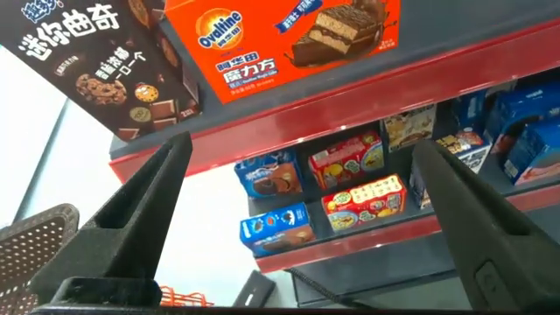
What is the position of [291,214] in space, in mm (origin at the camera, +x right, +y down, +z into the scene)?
(18, 100, 541)

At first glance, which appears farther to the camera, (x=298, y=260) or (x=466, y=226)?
(x=298, y=260)

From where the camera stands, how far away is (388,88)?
25.3 cm

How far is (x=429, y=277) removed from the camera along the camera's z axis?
2.883ft

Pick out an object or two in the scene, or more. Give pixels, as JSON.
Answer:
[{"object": "mesh cart", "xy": [31, 249]}]

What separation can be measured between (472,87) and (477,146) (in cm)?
22.5

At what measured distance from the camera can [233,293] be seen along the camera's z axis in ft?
3.537

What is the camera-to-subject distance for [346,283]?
0.912 m

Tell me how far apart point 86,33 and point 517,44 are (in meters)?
0.331

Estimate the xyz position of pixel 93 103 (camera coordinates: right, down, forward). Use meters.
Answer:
(-0.163, -0.050, 0.245)

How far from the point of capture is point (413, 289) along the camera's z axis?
900 mm

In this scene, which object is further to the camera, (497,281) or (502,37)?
(502,37)

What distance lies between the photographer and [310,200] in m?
0.650

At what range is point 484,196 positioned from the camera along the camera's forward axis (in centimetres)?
9.2

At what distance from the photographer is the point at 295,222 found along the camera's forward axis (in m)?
0.532

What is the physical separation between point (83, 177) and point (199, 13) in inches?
72.02

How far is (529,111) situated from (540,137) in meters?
0.054
